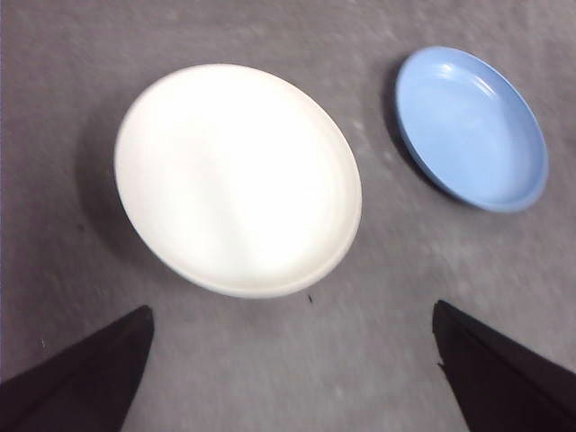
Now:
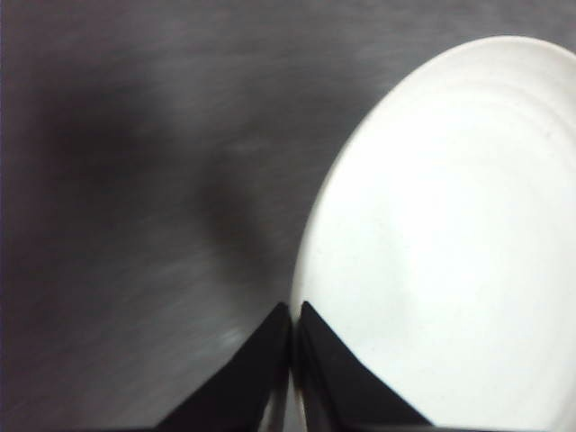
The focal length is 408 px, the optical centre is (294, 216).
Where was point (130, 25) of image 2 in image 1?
out of view
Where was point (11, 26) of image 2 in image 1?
out of view
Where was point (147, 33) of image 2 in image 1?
out of view
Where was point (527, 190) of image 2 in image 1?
out of view
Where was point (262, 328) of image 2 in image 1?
on the gripper
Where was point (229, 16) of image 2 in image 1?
out of view
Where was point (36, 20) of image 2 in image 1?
out of view
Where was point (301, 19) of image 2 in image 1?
out of view
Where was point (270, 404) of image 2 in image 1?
on the gripper
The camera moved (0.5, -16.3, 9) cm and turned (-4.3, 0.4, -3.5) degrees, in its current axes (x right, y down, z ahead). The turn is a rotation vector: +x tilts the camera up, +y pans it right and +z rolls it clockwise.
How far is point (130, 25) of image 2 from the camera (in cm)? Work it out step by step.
In image 1: out of view, so can't triangulate
Estimated depth ≈ 30.6 cm
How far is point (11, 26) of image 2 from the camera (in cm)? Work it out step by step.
In image 1: out of view, so can't triangulate
Estimated depth ≈ 27.4 cm
